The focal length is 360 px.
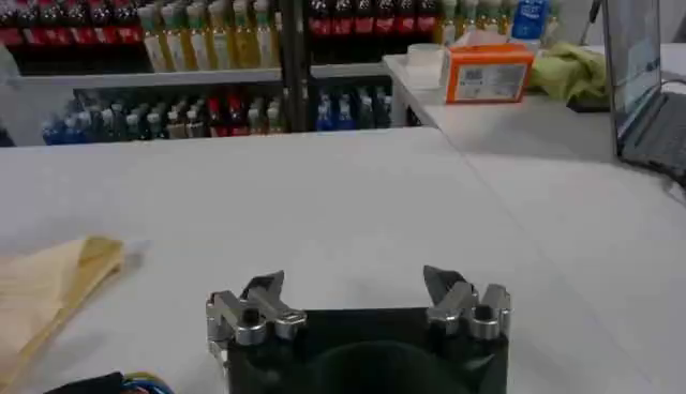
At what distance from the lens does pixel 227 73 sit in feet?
3.906

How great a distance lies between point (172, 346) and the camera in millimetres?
250

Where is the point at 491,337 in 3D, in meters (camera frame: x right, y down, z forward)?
(0.052, 0.048, 0.126)

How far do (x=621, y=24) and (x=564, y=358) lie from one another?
460 millimetres

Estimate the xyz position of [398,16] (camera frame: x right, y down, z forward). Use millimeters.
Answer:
(170, -624, 1177)

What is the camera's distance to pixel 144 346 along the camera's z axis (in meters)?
0.250

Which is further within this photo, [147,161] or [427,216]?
[147,161]

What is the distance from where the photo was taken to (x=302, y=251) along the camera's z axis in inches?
13.14

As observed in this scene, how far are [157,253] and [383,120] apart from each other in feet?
3.629

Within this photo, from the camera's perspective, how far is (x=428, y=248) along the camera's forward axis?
33.4 cm

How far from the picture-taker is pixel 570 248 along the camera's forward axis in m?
0.331

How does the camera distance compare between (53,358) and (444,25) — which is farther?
(444,25)

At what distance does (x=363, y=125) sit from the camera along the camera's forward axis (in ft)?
4.381

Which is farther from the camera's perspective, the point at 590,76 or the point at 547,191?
the point at 590,76

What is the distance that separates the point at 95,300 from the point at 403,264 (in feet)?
0.843

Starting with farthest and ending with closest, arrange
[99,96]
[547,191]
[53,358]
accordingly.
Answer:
[99,96] → [547,191] → [53,358]

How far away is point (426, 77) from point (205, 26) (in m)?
0.778

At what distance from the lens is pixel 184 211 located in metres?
0.389

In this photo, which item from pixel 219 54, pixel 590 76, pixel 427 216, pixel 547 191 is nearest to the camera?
pixel 427 216

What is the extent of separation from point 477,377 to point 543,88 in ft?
2.449

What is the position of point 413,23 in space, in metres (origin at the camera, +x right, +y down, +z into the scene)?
(0.221, -0.607, 1.186)

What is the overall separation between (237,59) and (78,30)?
1.605 feet

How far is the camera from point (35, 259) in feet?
1.053
